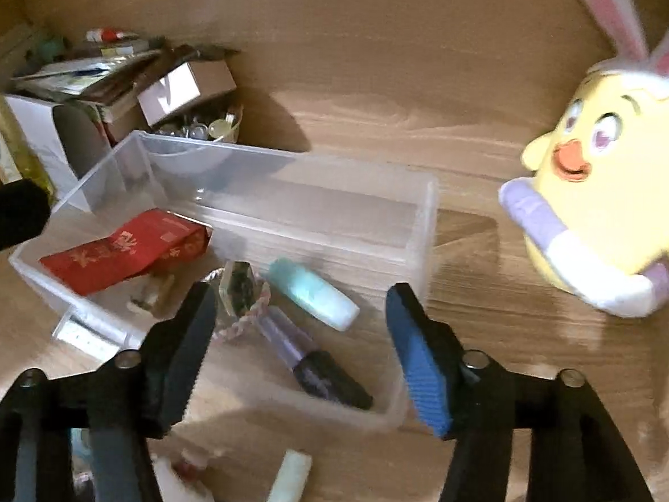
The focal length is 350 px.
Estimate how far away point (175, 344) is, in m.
0.079
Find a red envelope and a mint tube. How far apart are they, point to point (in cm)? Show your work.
Red envelope: at (123, 253), depth ~ 22.1 cm
Mint tube: at (314, 290), depth ~ 22.7 cm
Offset in the image plane ~ 13.4 cm
Depth offset = 22.7 - 22.1 = 0.6 cm
Distance = sqrt(offset in the image plane**2 + depth offset**2) = sqrt(13.4**2 + 0.6**2) = 13.4 cm
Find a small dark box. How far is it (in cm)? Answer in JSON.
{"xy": [240, 293], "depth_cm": 21.3}
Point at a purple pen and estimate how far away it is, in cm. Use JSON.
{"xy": [314, 362], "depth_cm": 18.2}
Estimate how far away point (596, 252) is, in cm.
15.4
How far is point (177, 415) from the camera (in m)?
0.068
